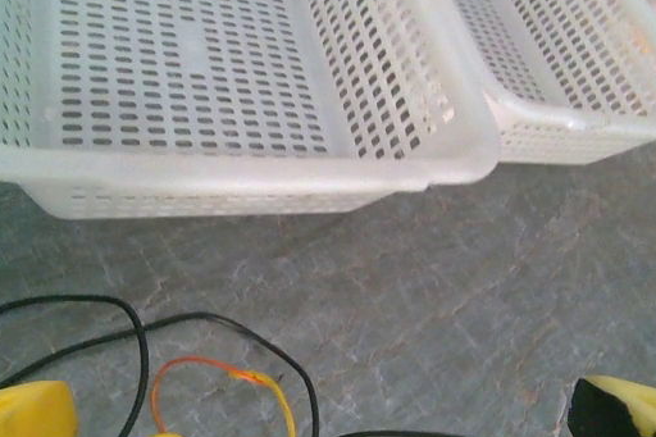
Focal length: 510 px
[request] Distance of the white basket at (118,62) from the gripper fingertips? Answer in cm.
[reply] ~29.7 cm
